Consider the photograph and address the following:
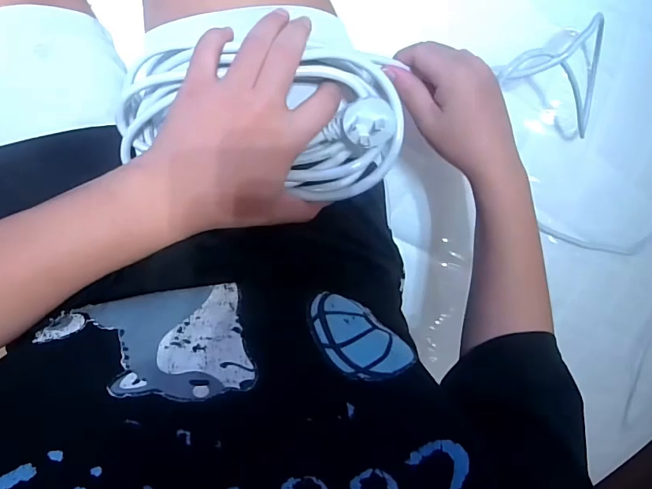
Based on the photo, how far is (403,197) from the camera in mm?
545

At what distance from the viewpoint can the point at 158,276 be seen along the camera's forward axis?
337mm

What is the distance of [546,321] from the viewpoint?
38.8 centimetres

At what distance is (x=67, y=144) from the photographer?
343 mm

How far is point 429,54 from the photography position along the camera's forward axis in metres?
0.347

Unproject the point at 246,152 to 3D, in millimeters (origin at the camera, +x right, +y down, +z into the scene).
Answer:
(-49, -58, 296)

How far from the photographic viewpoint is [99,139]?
35.9 centimetres

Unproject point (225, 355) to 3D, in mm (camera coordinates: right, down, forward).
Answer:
(-62, 72, 302)

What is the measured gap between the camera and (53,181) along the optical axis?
0.360 metres

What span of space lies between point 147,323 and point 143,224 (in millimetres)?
68

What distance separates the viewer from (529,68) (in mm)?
407

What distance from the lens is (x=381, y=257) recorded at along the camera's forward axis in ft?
1.378

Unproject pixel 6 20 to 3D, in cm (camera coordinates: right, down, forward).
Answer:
(-23.2, -17.2, 27.8)
